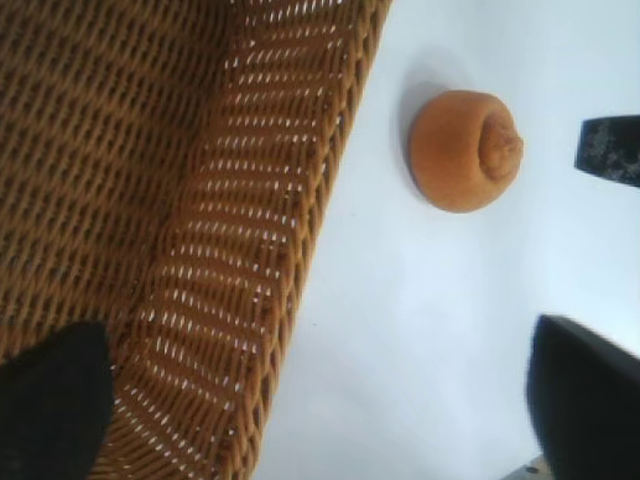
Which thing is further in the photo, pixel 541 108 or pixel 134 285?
pixel 541 108

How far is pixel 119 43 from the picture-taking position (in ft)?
0.95

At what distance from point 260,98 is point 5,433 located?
24.0 centimetres

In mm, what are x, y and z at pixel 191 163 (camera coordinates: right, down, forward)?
(-63, -37, 314)

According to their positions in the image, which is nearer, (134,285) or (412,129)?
(134,285)

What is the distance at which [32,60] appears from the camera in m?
0.27

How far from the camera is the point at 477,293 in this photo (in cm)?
50.1

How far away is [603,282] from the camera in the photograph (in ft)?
2.06

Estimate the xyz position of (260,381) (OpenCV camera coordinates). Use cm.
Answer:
(-2.3, 5.6, 25.5)

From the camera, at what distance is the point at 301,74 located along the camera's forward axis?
28.9 cm

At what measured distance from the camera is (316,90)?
0.28 meters

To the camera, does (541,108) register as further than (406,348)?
Yes

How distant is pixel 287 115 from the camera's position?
0.938 ft

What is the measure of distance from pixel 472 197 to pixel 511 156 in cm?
3.6

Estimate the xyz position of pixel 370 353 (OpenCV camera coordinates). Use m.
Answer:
(0.034, 0.076, 0.431)

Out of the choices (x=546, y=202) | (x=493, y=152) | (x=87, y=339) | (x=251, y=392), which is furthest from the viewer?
(x=546, y=202)

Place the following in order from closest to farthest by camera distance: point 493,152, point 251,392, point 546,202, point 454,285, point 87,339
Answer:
point 87,339 → point 251,392 → point 493,152 → point 454,285 → point 546,202

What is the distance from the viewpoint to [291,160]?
10.79 inches

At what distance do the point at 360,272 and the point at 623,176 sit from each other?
0.678ft

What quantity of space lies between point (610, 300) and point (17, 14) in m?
0.58

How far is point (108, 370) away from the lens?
11.4 centimetres

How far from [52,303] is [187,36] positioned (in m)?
0.14

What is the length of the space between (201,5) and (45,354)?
0.821 feet
